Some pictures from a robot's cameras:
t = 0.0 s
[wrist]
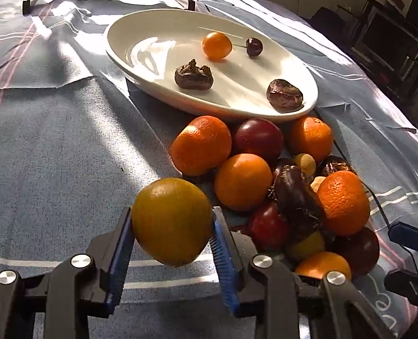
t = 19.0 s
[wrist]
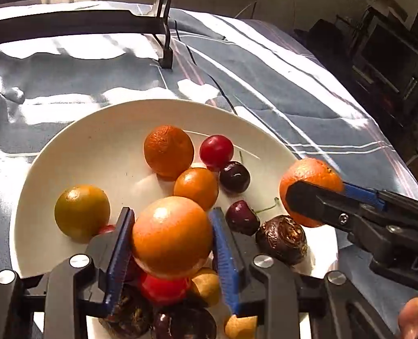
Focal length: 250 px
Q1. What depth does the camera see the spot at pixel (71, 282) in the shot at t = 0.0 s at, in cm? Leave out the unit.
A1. 6.2

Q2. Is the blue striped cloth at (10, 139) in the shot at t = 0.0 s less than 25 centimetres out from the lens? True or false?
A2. true

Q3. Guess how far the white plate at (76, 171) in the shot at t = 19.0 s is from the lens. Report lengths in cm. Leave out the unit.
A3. 17.9

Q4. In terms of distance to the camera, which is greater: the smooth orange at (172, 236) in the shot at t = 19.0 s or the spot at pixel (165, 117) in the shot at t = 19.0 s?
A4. spot at pixel (165, 117) in the shot at t = 19.0 s

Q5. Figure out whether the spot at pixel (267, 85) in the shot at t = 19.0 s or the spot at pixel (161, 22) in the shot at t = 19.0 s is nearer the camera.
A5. spot at pixel (161, 22) in the shot at t = 19.0 s

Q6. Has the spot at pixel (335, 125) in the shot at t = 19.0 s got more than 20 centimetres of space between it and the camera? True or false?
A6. true

